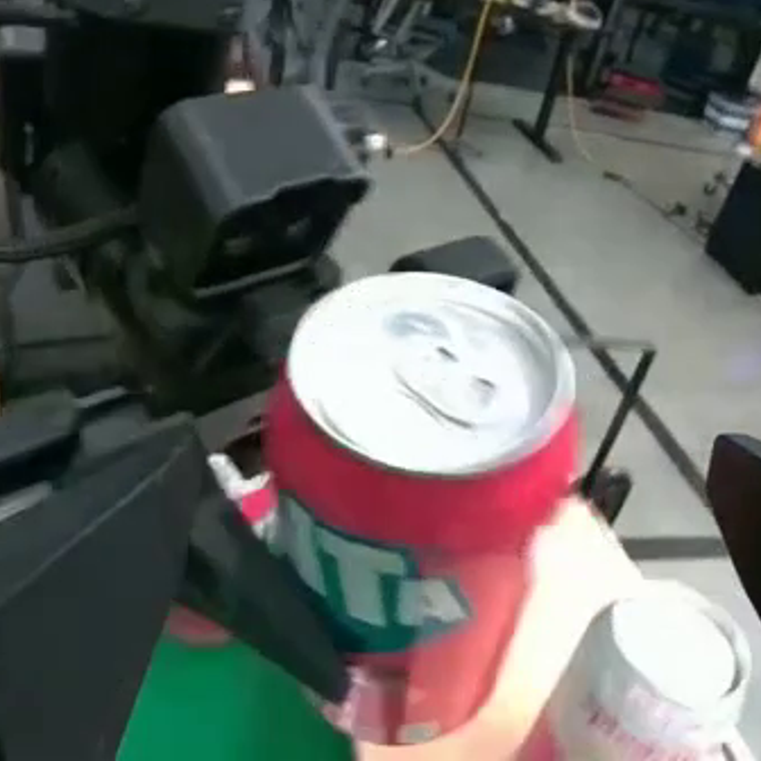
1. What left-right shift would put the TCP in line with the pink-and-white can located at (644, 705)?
I'd say 3.1in to the right.
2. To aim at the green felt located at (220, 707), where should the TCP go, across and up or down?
Adjust 4.3in to the left and 10.5in down.
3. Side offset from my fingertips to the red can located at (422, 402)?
Approximately 0.3in to the left.
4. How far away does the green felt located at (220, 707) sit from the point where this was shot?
15.7in from the camera.
